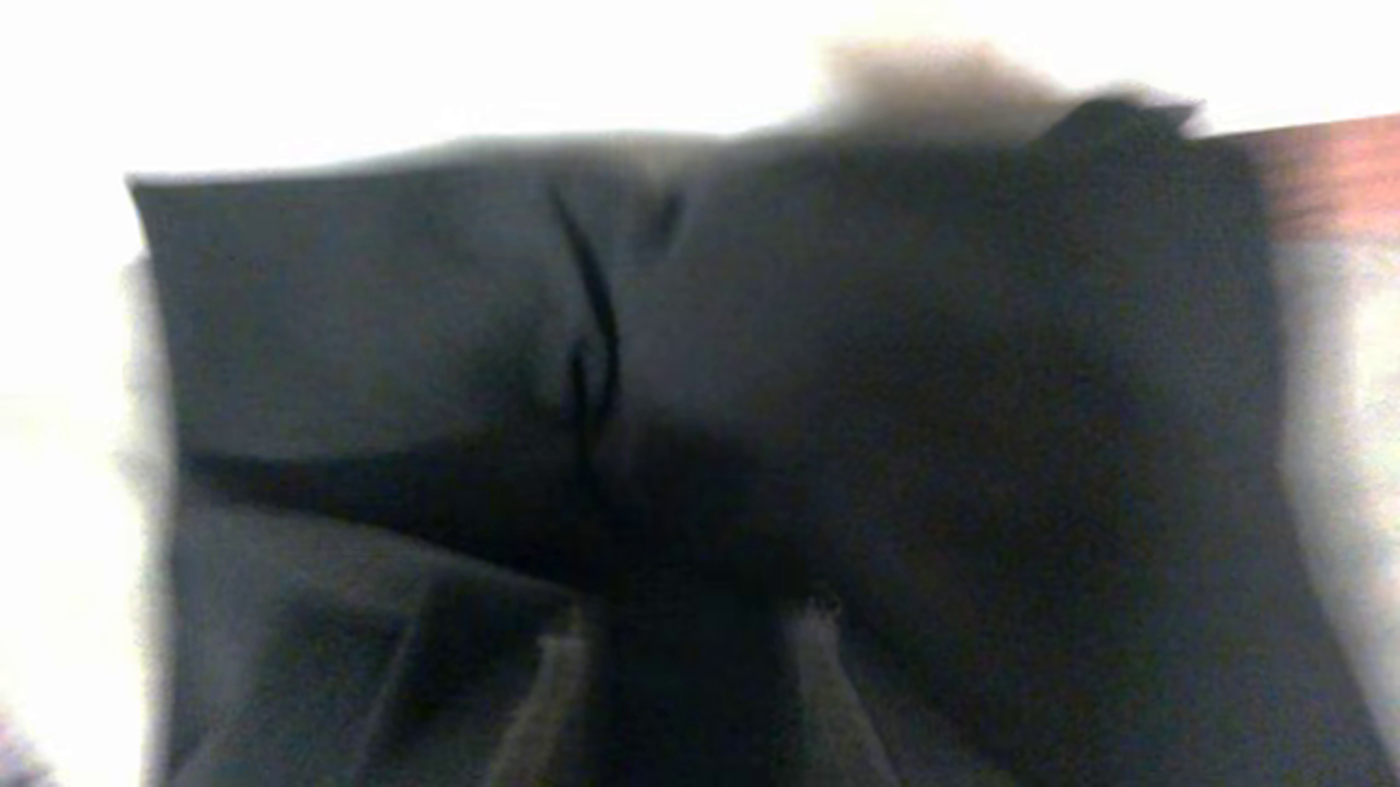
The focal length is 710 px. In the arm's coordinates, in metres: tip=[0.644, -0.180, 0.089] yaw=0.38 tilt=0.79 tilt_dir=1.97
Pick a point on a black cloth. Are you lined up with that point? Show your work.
Black cloth: pixel (862, 374)
Spot straight below the gripper: (699, 654)
Error right in the picture: about 0.045 m
Error up in the picture: about 0.075 m
Picture right, in the arm's axes = (cos(yaw), sin(yaw)) = (cos(0.38), sin(0.38)) = (0.929, 0.371)
Picture up, in the arm's axes = (-sin(yaw), cos(yaw)) = (-0.371, 0.929)
Move = error right * picture right + error up * picture up = 0.045 * (0.929, 0.371) + 0.075 * (-0.371, 0.929) = (0.014, 0.086) m
New position = tip + move = (0.644, -0.180) + (0.014, 0.086) = (0.658, -0.094) m
Distance to move = sqrt(0.014^2 + 0.086^2) = 0.087 m
Lined up (within 0.02 m)? 0.087 >= 0.02, so no
